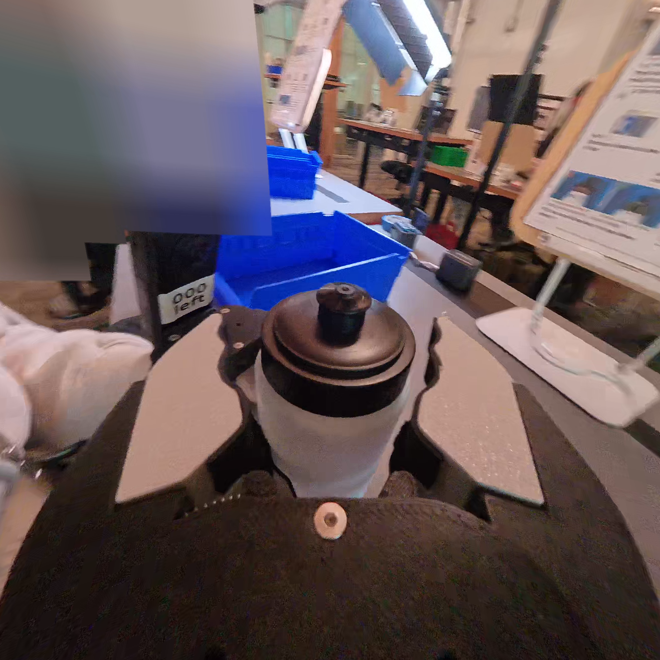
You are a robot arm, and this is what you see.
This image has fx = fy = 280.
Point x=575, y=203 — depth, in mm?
376 mm
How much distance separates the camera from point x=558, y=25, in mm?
3382 mm
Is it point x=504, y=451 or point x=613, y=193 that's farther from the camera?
Point x=613, y=193
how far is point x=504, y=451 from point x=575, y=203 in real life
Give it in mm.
470 mm
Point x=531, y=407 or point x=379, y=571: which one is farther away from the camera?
Point x=531, y=407
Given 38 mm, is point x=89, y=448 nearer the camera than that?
No
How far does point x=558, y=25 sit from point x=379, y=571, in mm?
5744 mm
